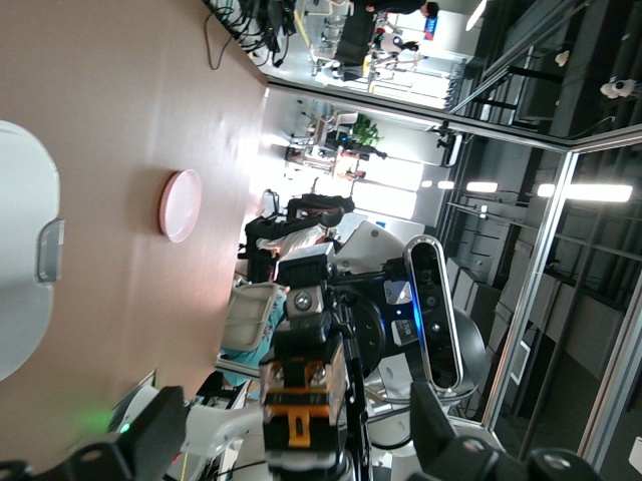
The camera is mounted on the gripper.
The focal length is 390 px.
What lateral offset separates the box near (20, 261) from the gripper's fingertips? No need to be exact. left 263 mm
How far must you still advance to be level with the box? No need to be exact. around 185 mm
How far are the fingers' ends from the switch? No need to be exact. around 31 mm
In the wrist-mounted camera's picture, how far above or below the tool's aim does the box appear? No need to be exact. up 32 mm
